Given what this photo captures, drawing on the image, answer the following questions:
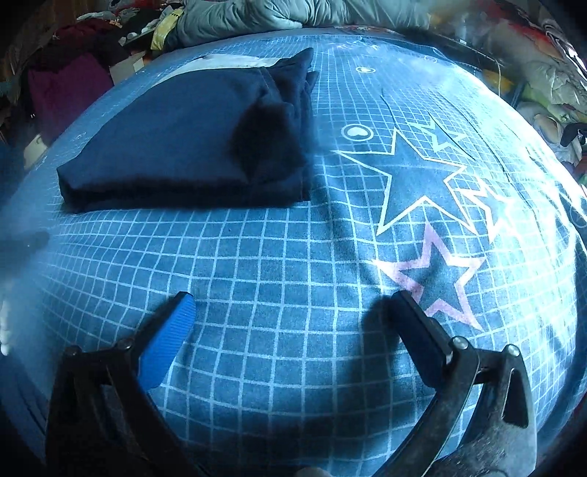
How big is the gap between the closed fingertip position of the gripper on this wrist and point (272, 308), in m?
0.011

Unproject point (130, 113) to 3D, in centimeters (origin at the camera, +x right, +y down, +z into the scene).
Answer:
(-17.8, -14.1, 18.7)

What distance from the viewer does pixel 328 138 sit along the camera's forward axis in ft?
0.661

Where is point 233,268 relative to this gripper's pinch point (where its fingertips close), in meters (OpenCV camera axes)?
(-0.034, -0.017, 0.010)

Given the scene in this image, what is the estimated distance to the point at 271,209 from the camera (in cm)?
16.3

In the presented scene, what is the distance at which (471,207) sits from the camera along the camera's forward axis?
5.76 inches

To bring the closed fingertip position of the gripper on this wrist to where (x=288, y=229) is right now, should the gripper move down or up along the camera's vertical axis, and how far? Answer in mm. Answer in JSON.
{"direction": "up", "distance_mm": 41}

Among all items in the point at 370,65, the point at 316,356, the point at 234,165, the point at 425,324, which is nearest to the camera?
the point at 425,324

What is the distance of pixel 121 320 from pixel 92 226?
4.81 inches

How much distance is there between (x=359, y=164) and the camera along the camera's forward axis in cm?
18.0

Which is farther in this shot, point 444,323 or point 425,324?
point 444,323

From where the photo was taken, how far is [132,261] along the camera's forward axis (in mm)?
145

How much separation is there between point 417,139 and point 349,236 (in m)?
0.150

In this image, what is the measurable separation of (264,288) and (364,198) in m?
0.097

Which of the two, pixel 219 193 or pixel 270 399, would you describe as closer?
pixel 270 399

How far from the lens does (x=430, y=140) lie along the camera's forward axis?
0.197m

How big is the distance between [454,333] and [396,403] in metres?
0.056

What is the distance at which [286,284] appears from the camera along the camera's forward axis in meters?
0.132

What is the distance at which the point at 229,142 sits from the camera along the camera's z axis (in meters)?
0.162

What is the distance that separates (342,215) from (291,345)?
92 millimetres

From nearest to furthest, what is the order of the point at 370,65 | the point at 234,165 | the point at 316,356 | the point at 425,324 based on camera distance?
1. the point at 425,324
2. the point at 316,356
3. the point at 234,165
4. the point at 370,65

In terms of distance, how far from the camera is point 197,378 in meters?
0.102

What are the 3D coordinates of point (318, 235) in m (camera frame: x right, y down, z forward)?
(0.021, -0.001, 0.148)

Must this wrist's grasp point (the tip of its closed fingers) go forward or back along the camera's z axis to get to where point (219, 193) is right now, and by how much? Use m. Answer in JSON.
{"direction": "forward", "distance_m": 0.032}

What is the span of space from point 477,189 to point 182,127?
278mm

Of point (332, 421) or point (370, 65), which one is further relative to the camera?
point (370, 65)

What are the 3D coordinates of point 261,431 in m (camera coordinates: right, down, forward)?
(-0.013, 0.101, 0.086)
